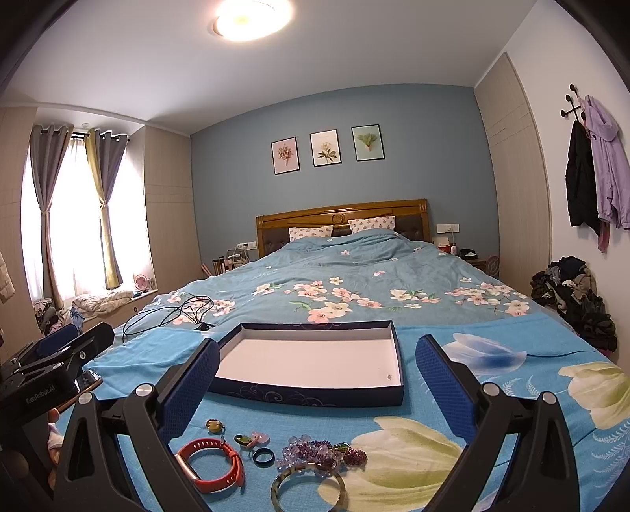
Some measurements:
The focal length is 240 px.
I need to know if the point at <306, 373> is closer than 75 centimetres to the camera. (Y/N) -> Y
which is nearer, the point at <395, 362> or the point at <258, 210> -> the point at <395, 362>
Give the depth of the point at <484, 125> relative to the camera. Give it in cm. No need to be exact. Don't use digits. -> one hundred seventy-six centimetres
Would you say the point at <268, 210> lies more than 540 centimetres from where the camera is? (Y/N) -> N
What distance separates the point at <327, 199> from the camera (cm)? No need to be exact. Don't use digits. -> two hundred forty centimetres
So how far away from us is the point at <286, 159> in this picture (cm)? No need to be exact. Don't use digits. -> two hundred forty centimetres
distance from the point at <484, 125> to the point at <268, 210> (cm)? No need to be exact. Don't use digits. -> two hundred sixty-four centimetres
